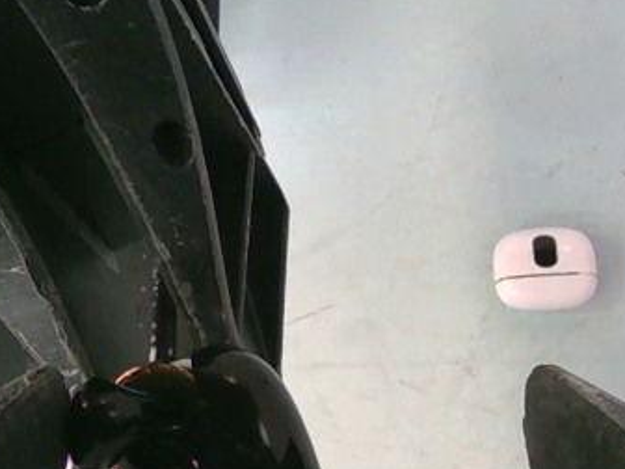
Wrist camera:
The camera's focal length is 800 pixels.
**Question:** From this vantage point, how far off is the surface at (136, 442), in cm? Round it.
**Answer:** 15 centimetres

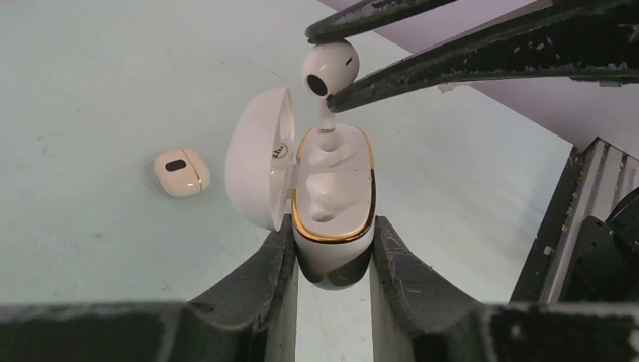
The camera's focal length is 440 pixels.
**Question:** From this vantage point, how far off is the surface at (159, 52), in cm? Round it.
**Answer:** 57 centimetres

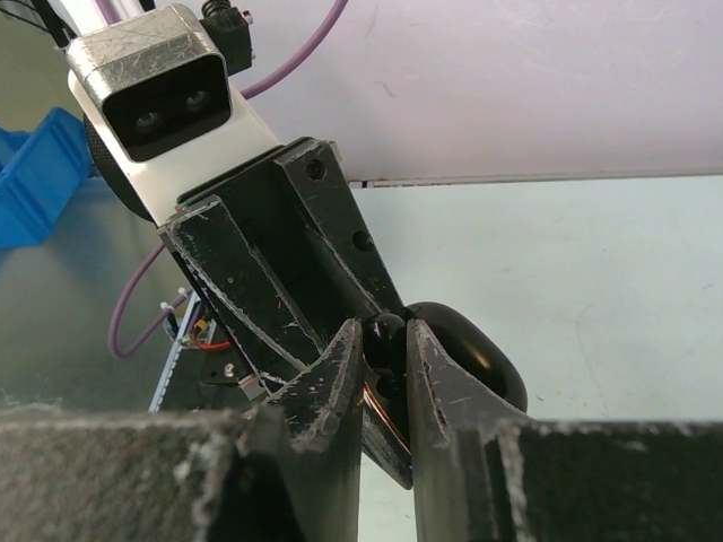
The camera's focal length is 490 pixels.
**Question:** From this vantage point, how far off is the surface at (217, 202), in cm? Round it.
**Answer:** 17 centimetres

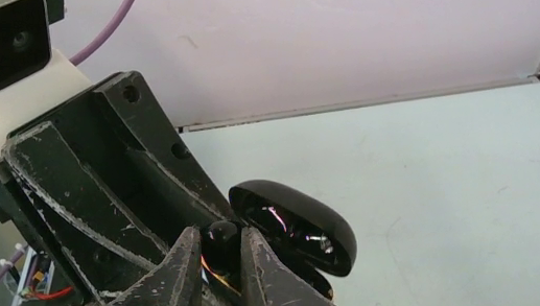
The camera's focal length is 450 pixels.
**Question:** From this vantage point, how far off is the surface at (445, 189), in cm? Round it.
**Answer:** 61 centimetres

